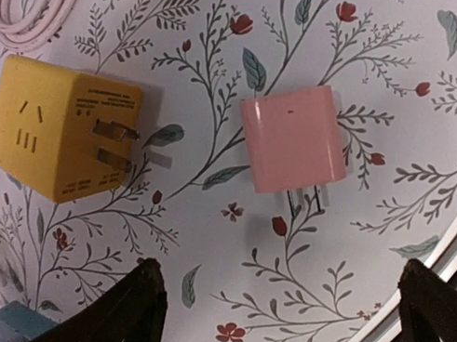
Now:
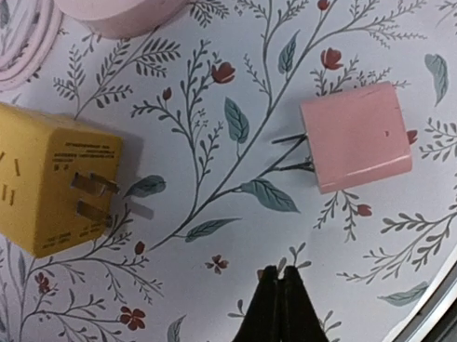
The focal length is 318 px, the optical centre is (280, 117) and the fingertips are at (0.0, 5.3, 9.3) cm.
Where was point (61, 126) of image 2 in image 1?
[83, 73]
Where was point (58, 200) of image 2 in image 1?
[79, 145]
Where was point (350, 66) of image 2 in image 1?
[364, 19]
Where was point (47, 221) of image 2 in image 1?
[67, 166]
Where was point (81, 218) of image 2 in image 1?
[101, 165]
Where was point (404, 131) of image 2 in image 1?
[417, 83]
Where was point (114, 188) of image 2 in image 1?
[134, 134]
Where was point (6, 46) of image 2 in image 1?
[27, 10]
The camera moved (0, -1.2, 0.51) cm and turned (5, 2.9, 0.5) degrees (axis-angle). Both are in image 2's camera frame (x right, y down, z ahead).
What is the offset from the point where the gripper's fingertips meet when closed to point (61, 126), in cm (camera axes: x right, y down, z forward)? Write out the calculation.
Same point in image 1: (83, 73)
Lens distortion: too large to triangulate
Estimated depth ≈ 11.1 cm
Right of the camera ≈ -9.1 cm
Down from the camera ≈ 0.4 cm
From the fingertips = (right, down, depth) - fingertips = (-9.1, 0.4, 11.1) - (0.0, 5.3, 9.3) = (-9.1, -4.9, 1.8) cm
Would the fingertips close on that exact spot? no
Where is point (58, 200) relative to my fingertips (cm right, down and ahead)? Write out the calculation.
Same point in image 1: (79, 145)
Lens distortion: too large to triangulate
Estimated depth ≈ 11.2 cm
Right of the camera ≈ -9.7 cm
Down from the camera ≈ 3.6 cm
From the fingertips = (right, down, depth) - fingertips = (-9.7, 3.6, 11.2) - (0.0, 5.3, 9.3) = (-9.7, -1.7, 1.9) cm
Would the fingertips close on that exact spot? no
